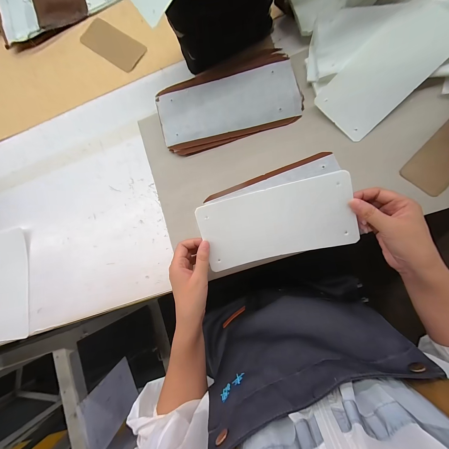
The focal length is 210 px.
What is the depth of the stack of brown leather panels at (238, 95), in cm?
42.1
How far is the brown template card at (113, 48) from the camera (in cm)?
48.7
